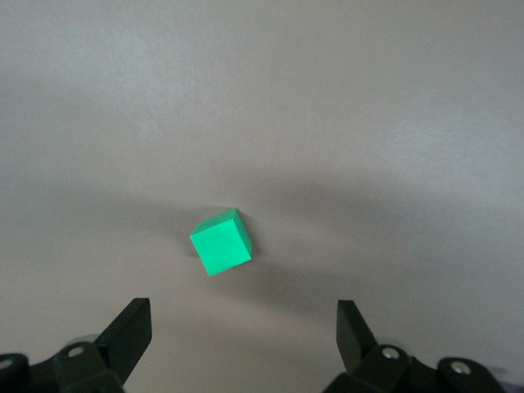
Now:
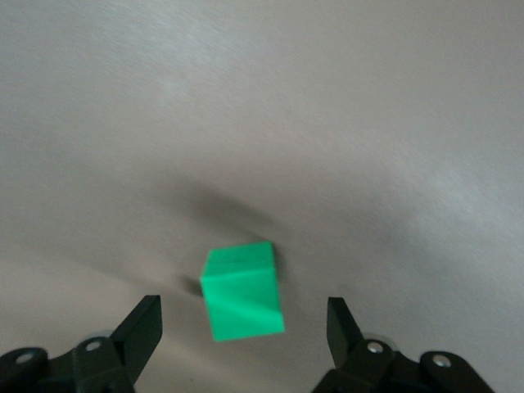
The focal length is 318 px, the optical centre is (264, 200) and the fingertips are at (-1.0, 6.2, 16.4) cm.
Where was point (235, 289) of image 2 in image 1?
[212, 237]
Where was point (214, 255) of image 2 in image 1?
[200, 224]
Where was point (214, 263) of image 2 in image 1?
[198, 227]
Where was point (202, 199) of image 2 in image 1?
[182, 192]
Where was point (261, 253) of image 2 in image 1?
[228, 214]
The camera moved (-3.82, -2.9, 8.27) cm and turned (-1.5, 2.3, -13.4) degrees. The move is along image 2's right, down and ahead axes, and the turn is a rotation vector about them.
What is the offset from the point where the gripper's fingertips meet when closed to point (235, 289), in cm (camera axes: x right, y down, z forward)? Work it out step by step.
Same point in image 1: (212, 237)
Lens distortion: small
With the camera's turn undone = (212, 237) rotated by (1.5, -2.3, 13.4) degrees = (193, 214)
Disparity in y = 214 - 289 = -75 px
Pixels from centre = 214 - 200 = 14 px
Depth = (focal length * move down - pixels from centre * move ahead) / disparity = (318 * (-2.9) - 14 * 8.27) / (-75) = (-922.2 - 115.78) / (-75) = -1037.98 / (-75) = 13.8 cm
Right of the camera = (x - centre x) * depth / focal length = (235 - 264) * 13.8 / 318 = -1.3 cm
Down from the camera = (y - centre y) * depth / focal length = (289 - 200) * 13.8 / 318 = 3.9 cm
Offset = (right, down, depth) - fingertips = (-1.3, 3.9, 13.8) - (-1.0, 6.2, 16.4) = (-0.3, -2.3, -2.6) cm
Is that point where the fingertips would close? no
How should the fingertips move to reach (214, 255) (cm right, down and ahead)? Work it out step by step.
Same point in image 1: (200, 224)
Lens distortion: small
With the camera's turn undone = (200, 224) rotated by (1.5, -2.3, 13.4) degrees = (184, 199)
Disparity in y = 199 - 255 = -56 px
Pixels from centre = 199 - 200 = -1 px
Depth = (focal length * move down - pixels from centre * move ahead) / disparity = (318 * (-2.9) - (-1) * 8.27) / (-56) = (-922.2 - (-8.27)) / (-56) = -913.93 / (-56) = 16.3 cm
Right of the camera = (x - centre x) * depth / focal length = (214 - 264) * 16.3 / 318 = -2.6 cm
Down from the camera = (y - centre y) * depth / focal length = (255 - 200) * 16.3 / 318 = 2.8 cm
Offset = (right, down, depth) - fingertips = (-2.6, 2.8, 16.3) - (-1.0, 6.2, 16.4) = (-1.6, -3.4, -0.1) cm
Is that point where the fingertips would close? no
